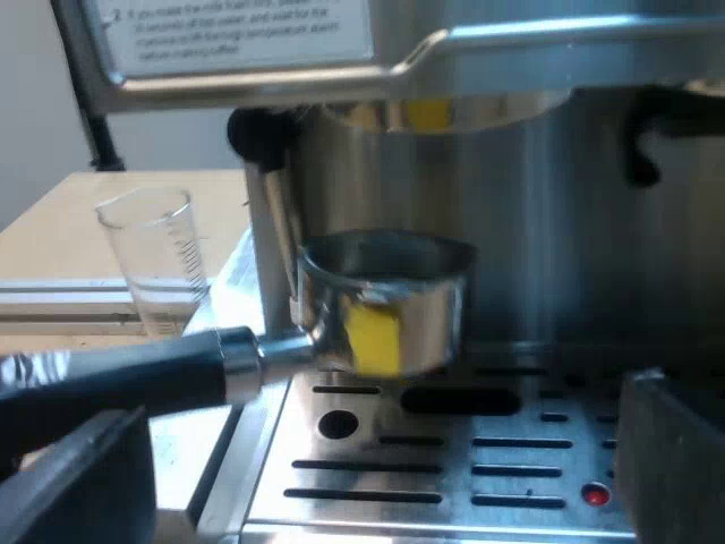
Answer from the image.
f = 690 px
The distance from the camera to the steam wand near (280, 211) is 32.4 cm.
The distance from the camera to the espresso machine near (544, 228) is 32.3 cm.
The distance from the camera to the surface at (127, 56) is 18.6 cm.
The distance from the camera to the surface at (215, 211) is 65.4 cm.
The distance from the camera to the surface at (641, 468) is 9.5 cm.
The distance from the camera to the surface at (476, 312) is 35.1 cm.
